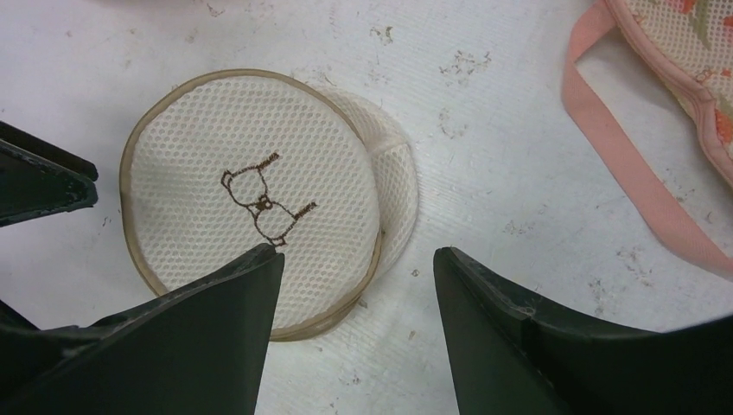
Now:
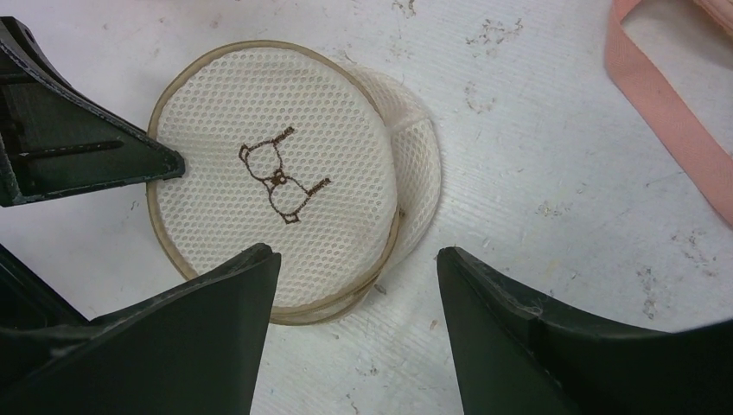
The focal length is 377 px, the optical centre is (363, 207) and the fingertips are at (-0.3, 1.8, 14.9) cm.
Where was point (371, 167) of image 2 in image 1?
[355, 191]
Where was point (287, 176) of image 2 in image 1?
[273, 201]
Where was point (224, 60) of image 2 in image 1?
[208, 87]
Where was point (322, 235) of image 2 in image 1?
[309, 256]
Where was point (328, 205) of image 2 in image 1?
[314, 228]
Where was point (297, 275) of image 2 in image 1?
[286, 296]
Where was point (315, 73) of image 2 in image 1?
[300, 102]
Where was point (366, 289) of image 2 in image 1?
[352, 305]
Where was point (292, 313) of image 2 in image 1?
[282, 334]
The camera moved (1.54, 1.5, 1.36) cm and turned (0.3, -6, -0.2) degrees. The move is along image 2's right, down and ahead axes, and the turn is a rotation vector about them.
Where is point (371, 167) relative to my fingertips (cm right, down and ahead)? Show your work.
Same point in image 1: (355, 191)
Lens distortion: small
With the camera's turn undone = (355, 191) rotated by (-0.3, 6, 0.2) degrees = (395, 193)
Parallax in y = 193 − 167 = 26 px
Pixels from centre = 193 − 207 = -14 px
Depth = (focal length × move down − pixels from centre × move ahead) ÷ parallax = (377 × 1.5 − (-14) × 1.36) ÷ 26 = (565.5 − (-19.04)) ÷ 26 = 584.54 ÷ 26 = 22.5 cm
Right of the camera = (x − centre x) × depth ÷ focal length = (371 − 363) × 22.5 ÷ 377 = 0.5 cm
Down from the camera = (y − centre y) × depth ÷ focal length = (167 − 207) × 22.5 ÷ 377 = -2.4 cm
From the fingertips = (right, down, depth) − fingertips = (0.5, -2.4, 22.5) − (-0.3, 1.8, 14.9) = (0.8, -4.2, 7.6) cm
Between the fingers? no
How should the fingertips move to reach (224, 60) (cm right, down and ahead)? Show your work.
Same point in image 1: (208, 87)
Lens distortion: small
With the camera's turn undone = (208, 87) rotated by (-0.3, 6, 0.2) degrees = (253, 93)
Parallax in y = 93 − 60 = 33 px
Pixels from centre = 93 − 207 = -114 px
Depth = (focal length × move down − pixels from centre × move ahead) ÷ parallax = (377 × 1.5 − (-114) × 1.36) ÷ 33 = (565.5 − (-155.04)) ÷ 33 = 720.54 ÷ 33 = 21.8 cm
Right of the camera ≈ -8.2 cm
Down from the camera ≈ -8.5 cm
From the fingertips = (right, down, depth) − fingertips = (-8.2, -8.5, 21.8) − (-0.3, 1.8, 14.9) = (-7.9, -10.3, 6.9) cm
Between the fingers? no
